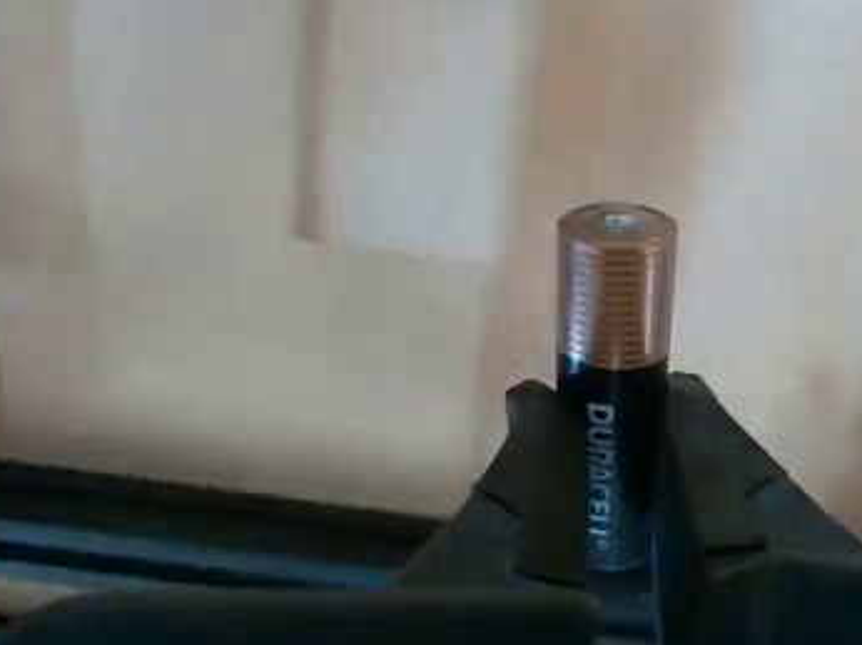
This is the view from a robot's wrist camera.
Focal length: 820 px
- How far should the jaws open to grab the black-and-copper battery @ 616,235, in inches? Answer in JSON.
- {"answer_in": 0.5}
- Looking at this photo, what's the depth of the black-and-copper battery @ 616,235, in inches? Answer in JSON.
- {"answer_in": 3.7}
